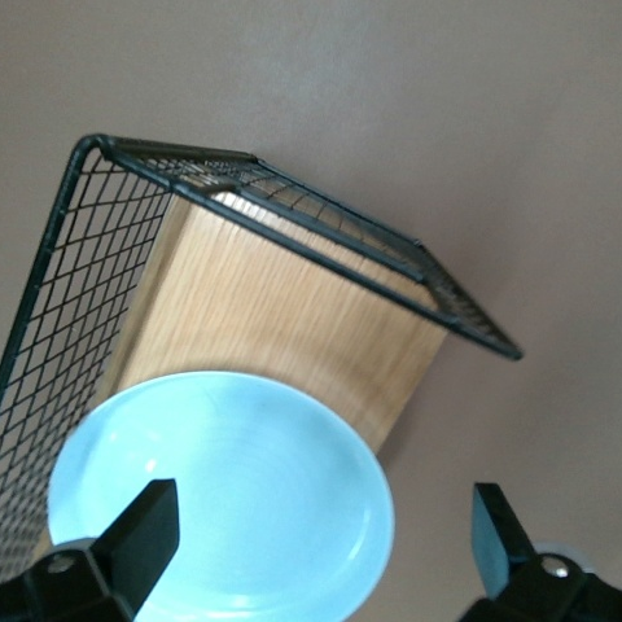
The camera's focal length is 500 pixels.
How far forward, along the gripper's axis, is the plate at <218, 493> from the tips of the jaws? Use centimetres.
11.1 centimetres
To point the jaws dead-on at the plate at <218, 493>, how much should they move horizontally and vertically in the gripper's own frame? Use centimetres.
left 6.9 centimetres / down 5.4 centimetres
